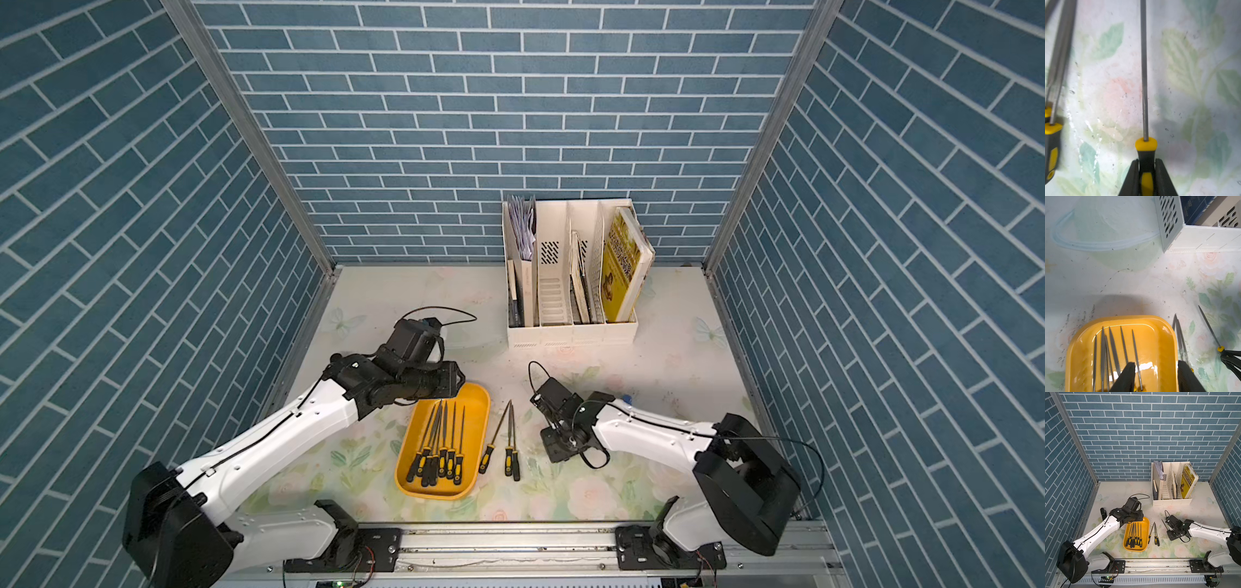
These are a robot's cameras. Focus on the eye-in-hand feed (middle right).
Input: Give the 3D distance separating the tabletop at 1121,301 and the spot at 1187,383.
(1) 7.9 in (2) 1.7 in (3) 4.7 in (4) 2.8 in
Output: 1
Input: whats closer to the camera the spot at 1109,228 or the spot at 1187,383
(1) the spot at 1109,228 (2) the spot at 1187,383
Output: 2
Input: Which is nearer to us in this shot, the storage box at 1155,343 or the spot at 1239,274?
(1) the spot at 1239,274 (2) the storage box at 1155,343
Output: 2
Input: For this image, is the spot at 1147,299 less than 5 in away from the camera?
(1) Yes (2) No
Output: 2
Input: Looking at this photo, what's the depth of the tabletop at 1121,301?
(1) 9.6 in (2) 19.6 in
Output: 1
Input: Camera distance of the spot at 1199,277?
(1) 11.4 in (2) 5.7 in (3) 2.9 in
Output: 1
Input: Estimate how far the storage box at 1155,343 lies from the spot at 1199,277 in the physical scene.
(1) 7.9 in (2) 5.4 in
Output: 1
